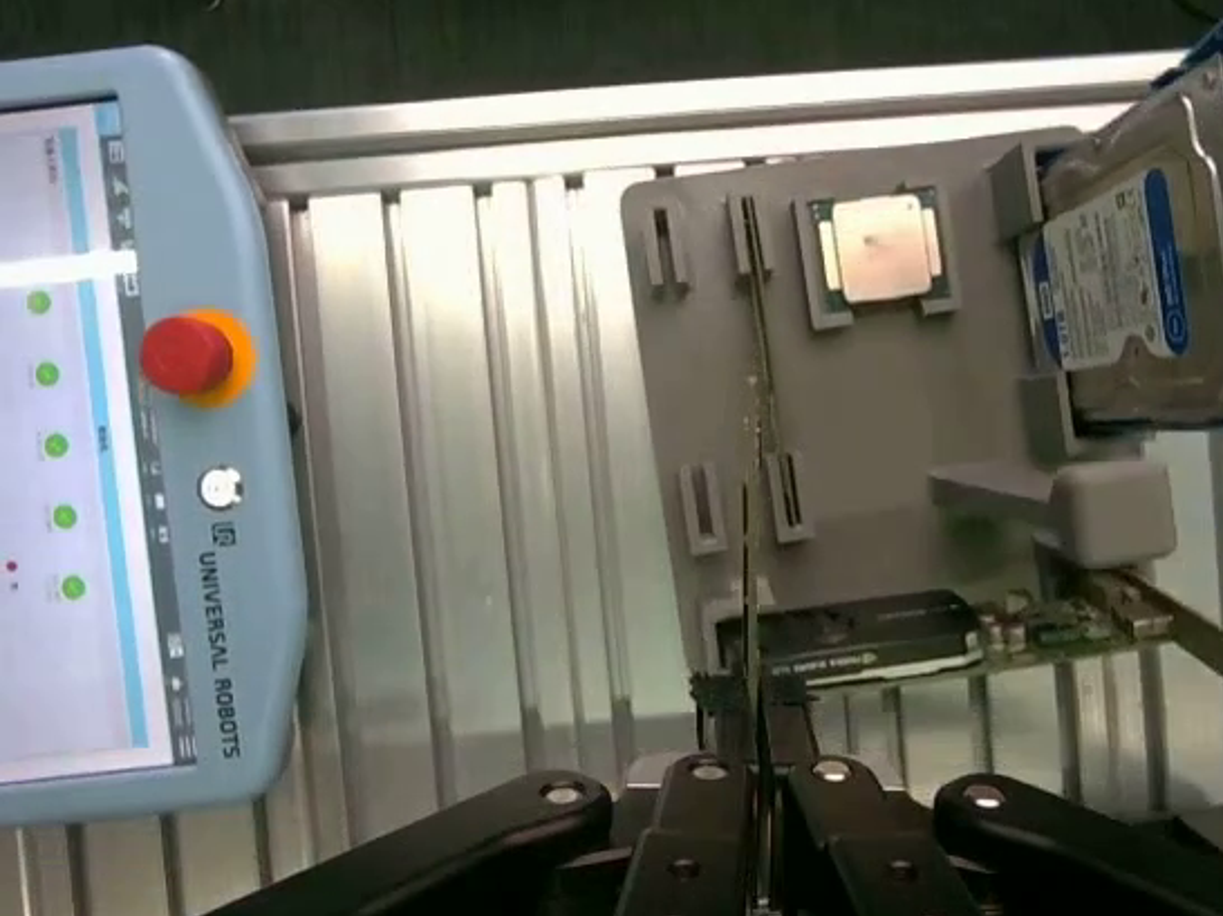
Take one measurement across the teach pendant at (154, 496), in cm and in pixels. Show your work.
Actual size ≈ 29.6 cm
Endpoints: (154, 48), (154, 811)
Size in pixels = 811 - 48 = 763 px
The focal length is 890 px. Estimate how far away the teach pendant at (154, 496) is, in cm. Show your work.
Depth = focal length * actual size / size in pixels = 890 * 29.6 / 763 = 34.5 cm
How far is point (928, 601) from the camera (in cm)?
34.4
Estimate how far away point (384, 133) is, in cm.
37.8
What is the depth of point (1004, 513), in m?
0.303
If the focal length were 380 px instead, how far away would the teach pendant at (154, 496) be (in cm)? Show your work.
Depth = focal length * actual size / size in pixels = 380 * 29.6 / 763 = 14.7 cm
